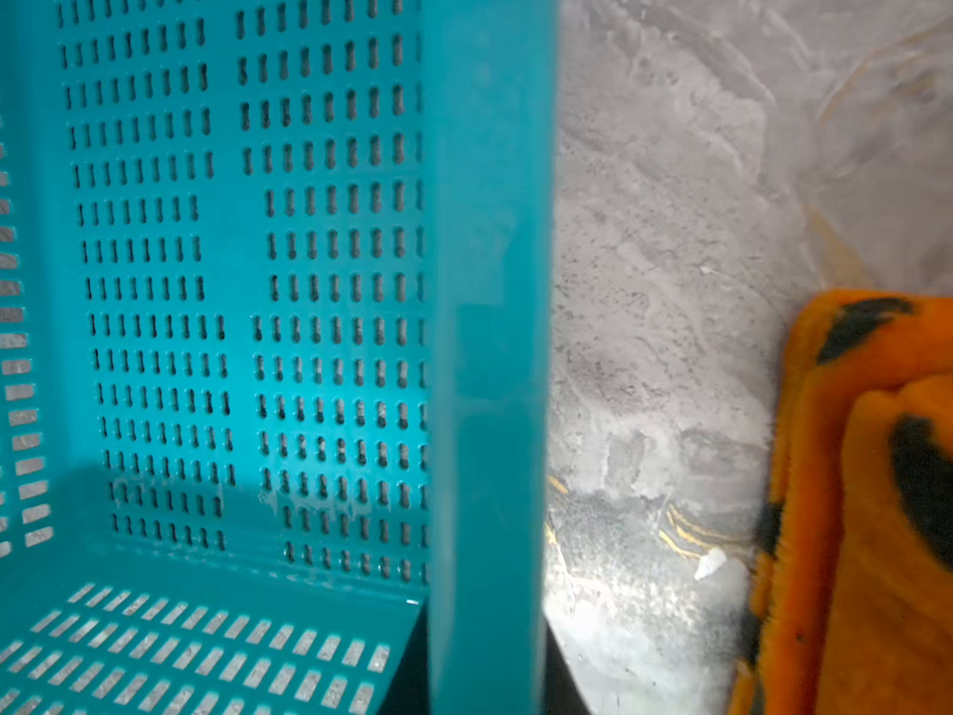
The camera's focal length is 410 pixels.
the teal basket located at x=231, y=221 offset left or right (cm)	8.9 to the left
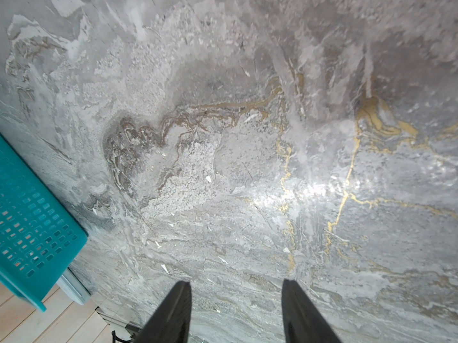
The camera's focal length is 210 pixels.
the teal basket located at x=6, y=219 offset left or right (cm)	33.0 to the left
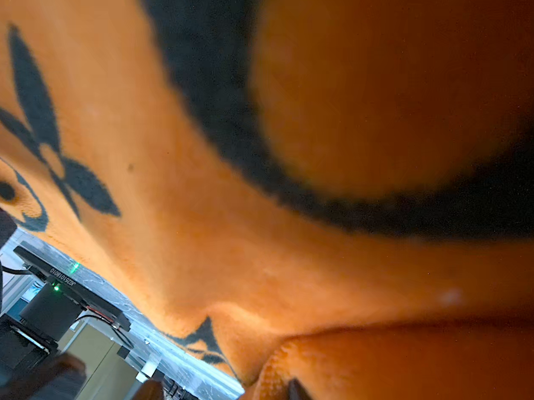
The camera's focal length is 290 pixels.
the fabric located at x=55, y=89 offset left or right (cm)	4.2 to the left
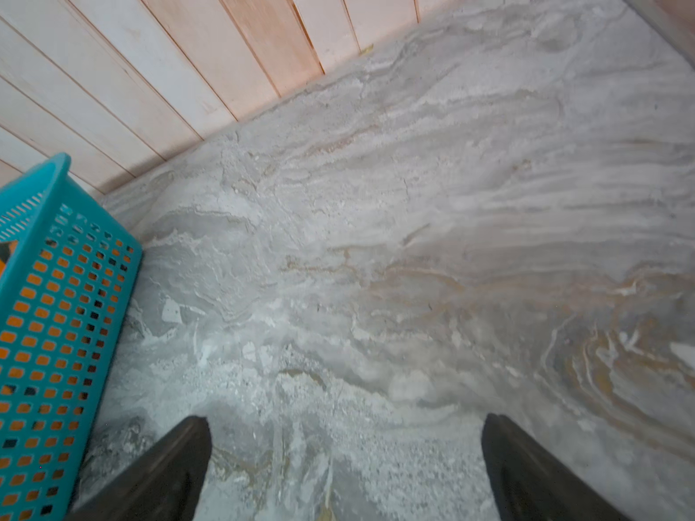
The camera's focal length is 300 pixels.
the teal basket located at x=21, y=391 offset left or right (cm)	25.3 to the left
